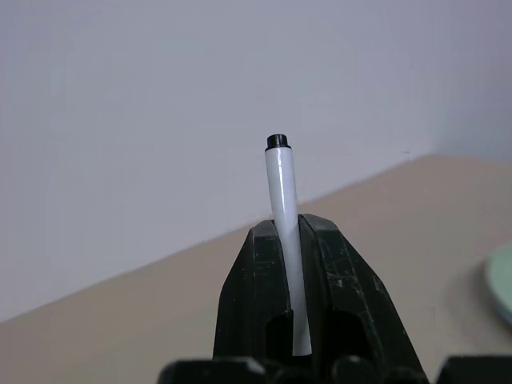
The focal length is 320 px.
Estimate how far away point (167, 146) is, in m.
0.534
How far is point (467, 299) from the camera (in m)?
0.325
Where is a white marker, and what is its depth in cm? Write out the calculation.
Location: (280, 172)
Endpoints: (277, 134), (298, 355)
Apparent span = √((298 − 277)² + (355 − 134)²) = 222 px
Actual span ≈ 6.6 cm
Depth = focal length × actual span / apparent span = 320 × 6.6 / 222 = 9.5 cm
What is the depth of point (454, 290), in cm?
34.0
